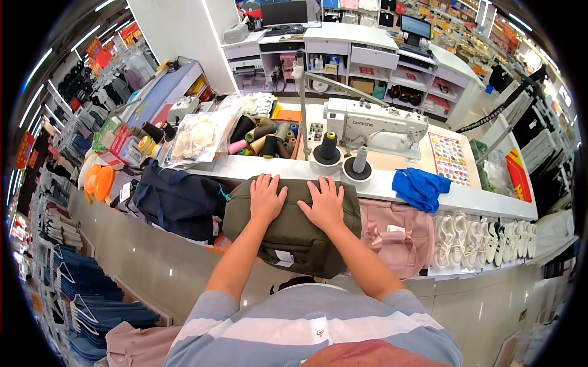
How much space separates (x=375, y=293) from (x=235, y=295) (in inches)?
12.59

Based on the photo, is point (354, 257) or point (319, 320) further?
point (354, 257)

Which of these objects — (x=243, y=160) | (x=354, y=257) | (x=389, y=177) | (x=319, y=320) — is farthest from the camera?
(x=243, y=160)

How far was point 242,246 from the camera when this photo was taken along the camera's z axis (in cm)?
43.4

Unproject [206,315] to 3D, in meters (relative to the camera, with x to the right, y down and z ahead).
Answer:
(-0.146, 0.200, 0.232)

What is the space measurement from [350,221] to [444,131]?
2254 mm

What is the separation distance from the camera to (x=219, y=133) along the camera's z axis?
30.36 inches

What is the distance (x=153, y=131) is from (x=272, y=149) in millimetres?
795

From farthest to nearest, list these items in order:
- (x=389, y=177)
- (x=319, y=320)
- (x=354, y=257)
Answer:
(x=389, y=177)
(x=354, y=257)
(x=319, y=320)

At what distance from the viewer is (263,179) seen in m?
0.591

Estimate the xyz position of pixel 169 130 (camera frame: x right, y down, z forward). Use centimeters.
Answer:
(-76.1, -36.5, 89.8)

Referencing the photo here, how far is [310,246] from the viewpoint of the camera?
0.539 metres

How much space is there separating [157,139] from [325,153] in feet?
3.310

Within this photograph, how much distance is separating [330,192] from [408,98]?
6.751 feet

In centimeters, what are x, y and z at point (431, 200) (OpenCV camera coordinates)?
(53.2, 3.3, 60.9)

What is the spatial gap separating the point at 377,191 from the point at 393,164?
0.290m

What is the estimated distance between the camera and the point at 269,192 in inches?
21.90

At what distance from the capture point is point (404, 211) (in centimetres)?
67.3

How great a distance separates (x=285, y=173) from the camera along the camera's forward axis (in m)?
0.758

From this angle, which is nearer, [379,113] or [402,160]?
[379,113]

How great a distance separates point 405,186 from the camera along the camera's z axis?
0.666 metres

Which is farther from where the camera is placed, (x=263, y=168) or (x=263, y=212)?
(x=263, y=168)

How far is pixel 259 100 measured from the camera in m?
0.962
